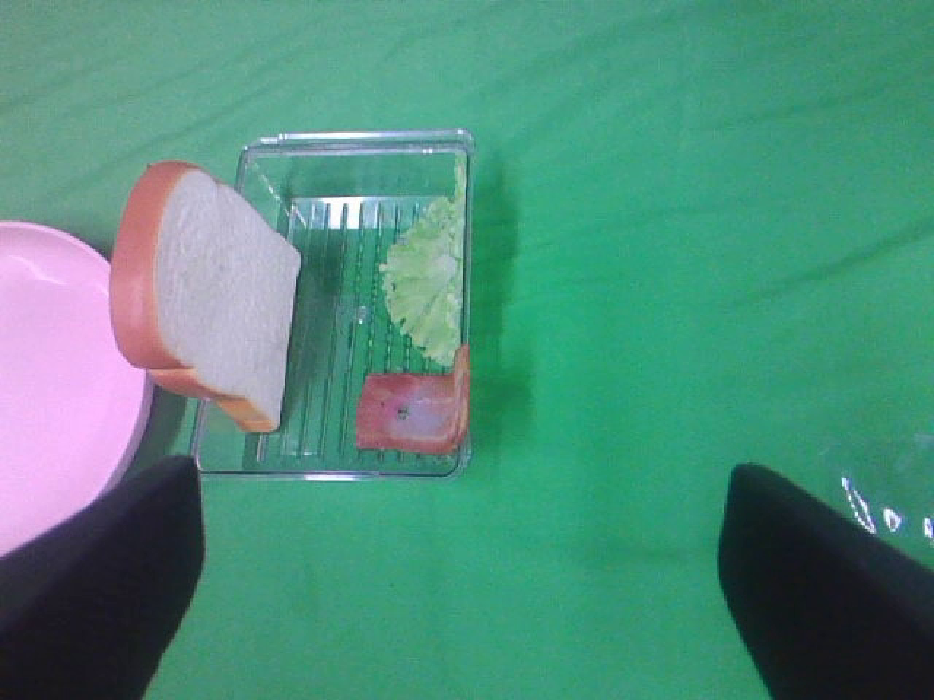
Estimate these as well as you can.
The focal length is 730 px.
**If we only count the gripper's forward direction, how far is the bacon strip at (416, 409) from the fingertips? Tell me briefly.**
Roughly 24.9 centimeters.

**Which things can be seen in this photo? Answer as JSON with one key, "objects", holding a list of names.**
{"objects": ["bread", "lettuce leaf", "bacon-like slice", "clear plastic container", "plate", "cloth-like covering", "gripper fingers"]}

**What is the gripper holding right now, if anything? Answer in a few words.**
Nothing, it is empty.

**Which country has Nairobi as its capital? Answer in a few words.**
Kenya

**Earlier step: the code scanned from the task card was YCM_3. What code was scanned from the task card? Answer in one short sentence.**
The code scanned from the task card was YCM_3.

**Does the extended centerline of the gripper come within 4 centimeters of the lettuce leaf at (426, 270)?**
No.

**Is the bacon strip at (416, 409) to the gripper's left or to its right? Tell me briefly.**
Left for the bacon strip at (416, 409).

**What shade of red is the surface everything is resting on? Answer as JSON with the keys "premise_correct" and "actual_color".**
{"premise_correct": false, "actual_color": "green"}

